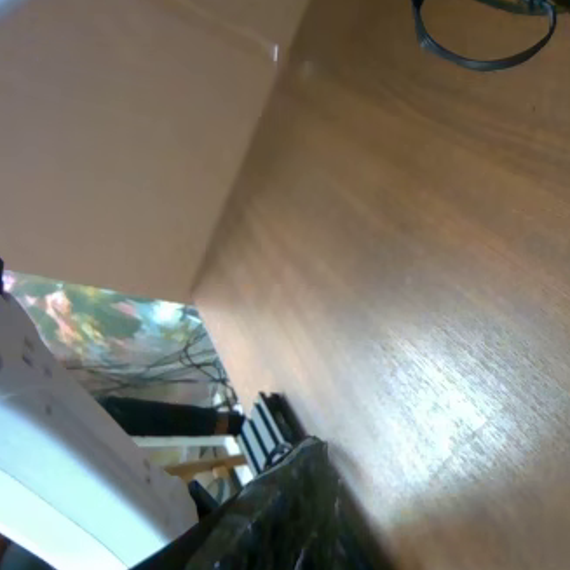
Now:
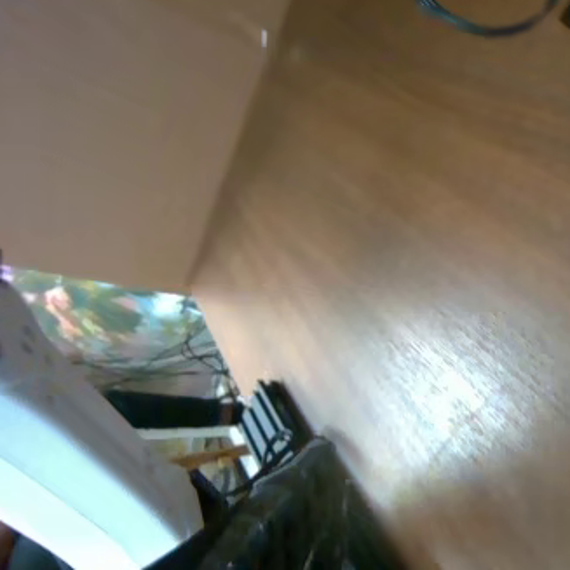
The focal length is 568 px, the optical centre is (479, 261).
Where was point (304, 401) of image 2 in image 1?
[304, 415]
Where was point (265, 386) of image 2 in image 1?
[266, 398]
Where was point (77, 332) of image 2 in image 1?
[76, 336]
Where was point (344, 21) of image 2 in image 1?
[355, 39]
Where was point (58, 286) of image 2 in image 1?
[59, 290]
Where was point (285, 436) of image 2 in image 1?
[284, 449]
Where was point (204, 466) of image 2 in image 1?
[199, 475]
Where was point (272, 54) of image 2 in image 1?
[283, 69]
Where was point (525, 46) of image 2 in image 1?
[534, 69]
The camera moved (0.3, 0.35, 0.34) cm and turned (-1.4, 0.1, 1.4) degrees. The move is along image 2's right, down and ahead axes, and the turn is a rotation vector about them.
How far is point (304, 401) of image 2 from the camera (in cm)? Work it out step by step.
In image 1: (304, 415)
Lens distortion: small
Without the rotation = (304, 415) rotated by (1.4, -0.1, -1.4) degrees = (308, 404)
Disparity in x = 308 − 304 = 4 px, too small to triangulate
Depth ≈ 55.1 cm
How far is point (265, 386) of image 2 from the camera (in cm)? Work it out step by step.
In image 1: (266, 398)
Lens distortion: small
Without the rotation = (266, 398) rotated by (1.4, -0.1, -1.4) degrees = (269, 389)
Disparity in x = 269 − 265 = 4 px, too small to triangulate
Depth ≈ 59.0 cm
